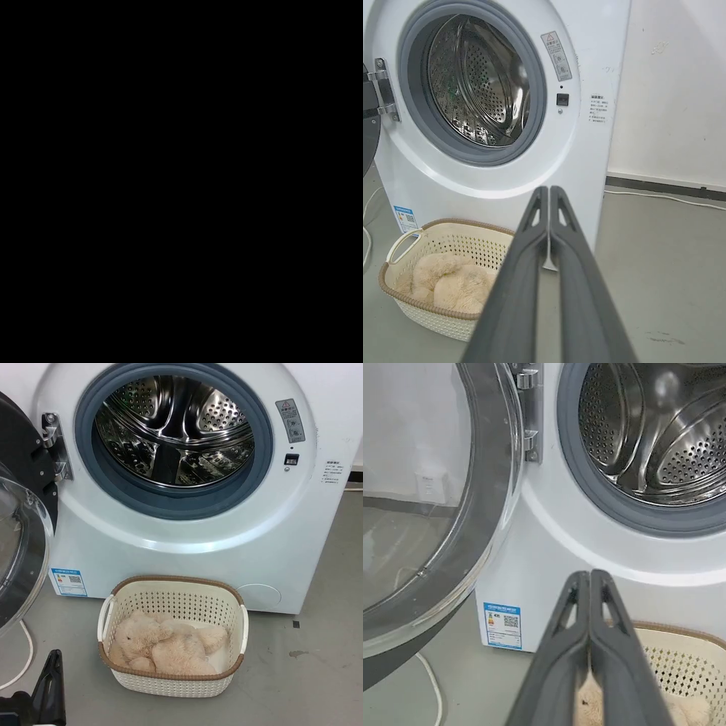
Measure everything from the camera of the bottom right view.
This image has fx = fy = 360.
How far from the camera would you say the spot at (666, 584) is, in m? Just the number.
0.549
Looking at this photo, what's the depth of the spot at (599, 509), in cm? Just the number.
53.7
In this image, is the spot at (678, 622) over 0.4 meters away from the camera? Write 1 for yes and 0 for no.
1
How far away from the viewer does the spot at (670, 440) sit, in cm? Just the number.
79.9
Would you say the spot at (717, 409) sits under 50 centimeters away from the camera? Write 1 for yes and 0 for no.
0
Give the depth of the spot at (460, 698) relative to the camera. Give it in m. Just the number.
0.648
